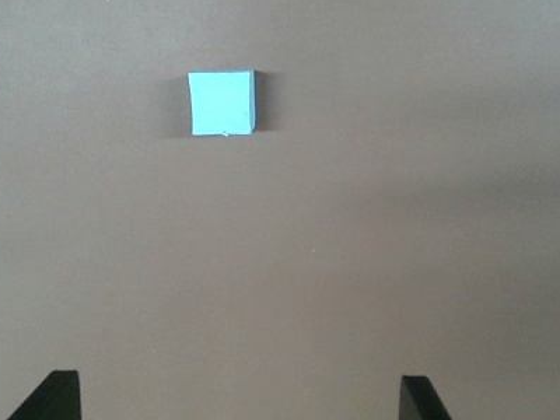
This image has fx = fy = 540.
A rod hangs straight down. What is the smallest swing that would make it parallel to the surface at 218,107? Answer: 88°
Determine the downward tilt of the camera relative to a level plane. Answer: 74°
